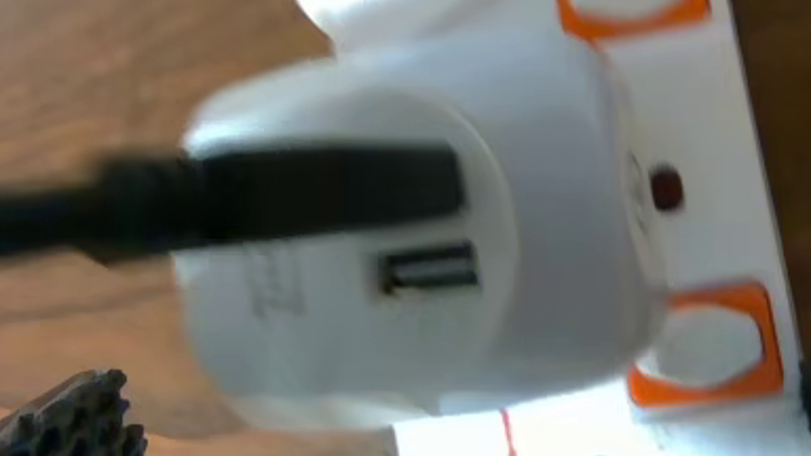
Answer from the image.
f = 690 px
where's the white adapter at (x=476, y=311) from the tool tip, lateral vertical and depth
(in centimeters)

Right 0.4 cm, up 2.4 cm, back 0.9 cm.

